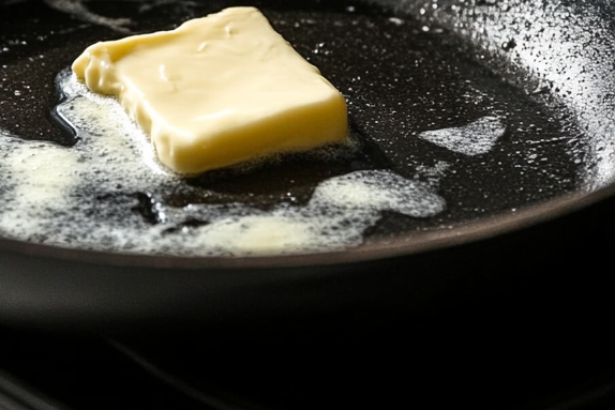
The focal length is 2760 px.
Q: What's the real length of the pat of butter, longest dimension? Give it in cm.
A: That's around 6.8 centimetres.
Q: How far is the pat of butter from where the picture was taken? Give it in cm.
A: It's 67.6 centimetres away.
